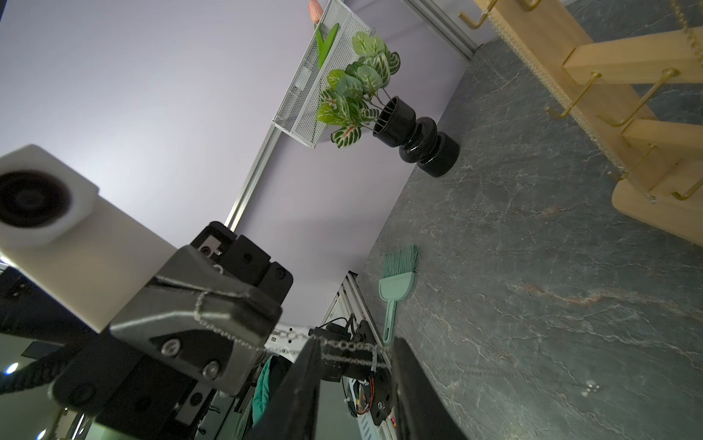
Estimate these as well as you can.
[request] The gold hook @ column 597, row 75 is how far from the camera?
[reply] 6.5 inches.
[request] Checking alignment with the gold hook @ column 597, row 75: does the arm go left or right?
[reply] Right.
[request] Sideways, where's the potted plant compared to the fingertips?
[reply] 0.2 inches to the left.
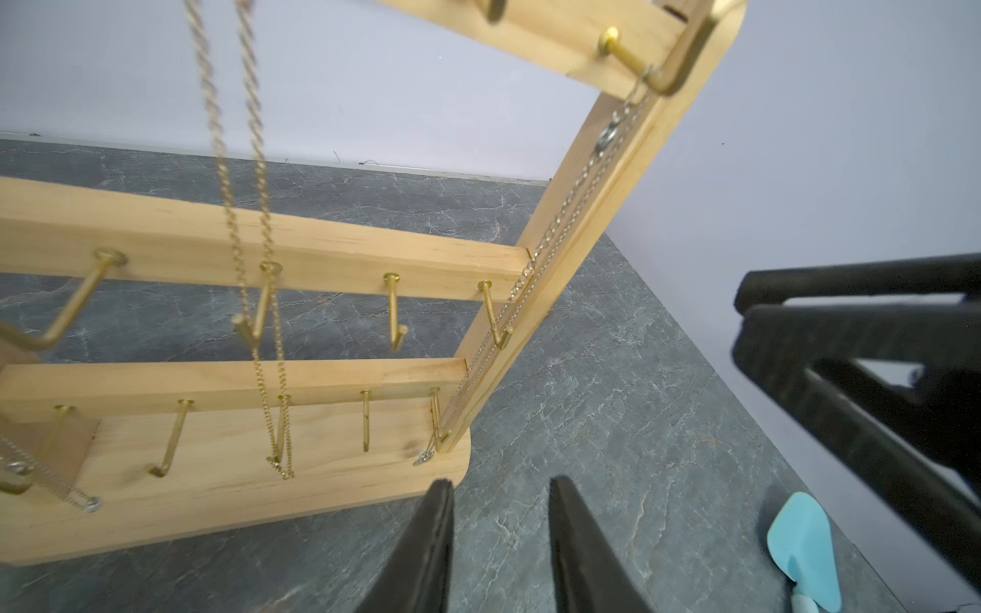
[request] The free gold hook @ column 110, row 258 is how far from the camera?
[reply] 3.9 inches.
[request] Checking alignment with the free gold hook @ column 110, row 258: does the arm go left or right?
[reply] Left.
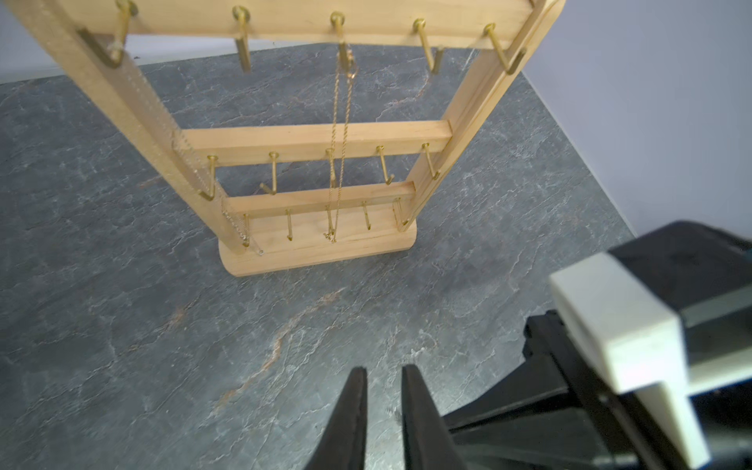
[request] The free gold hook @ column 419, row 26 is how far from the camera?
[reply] 5.1 inches.
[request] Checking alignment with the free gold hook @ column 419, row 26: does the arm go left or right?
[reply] Right.
